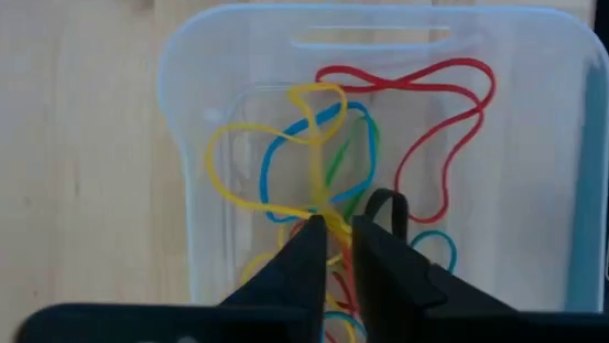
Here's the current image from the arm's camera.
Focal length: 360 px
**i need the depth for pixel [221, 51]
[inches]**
6.9 in

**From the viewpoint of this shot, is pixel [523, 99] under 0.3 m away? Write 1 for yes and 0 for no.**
1

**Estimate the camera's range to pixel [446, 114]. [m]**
0.189 m

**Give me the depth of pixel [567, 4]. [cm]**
19.5 cm

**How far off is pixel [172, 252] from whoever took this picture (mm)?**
180 mm

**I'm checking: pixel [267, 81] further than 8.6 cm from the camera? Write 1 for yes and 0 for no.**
1

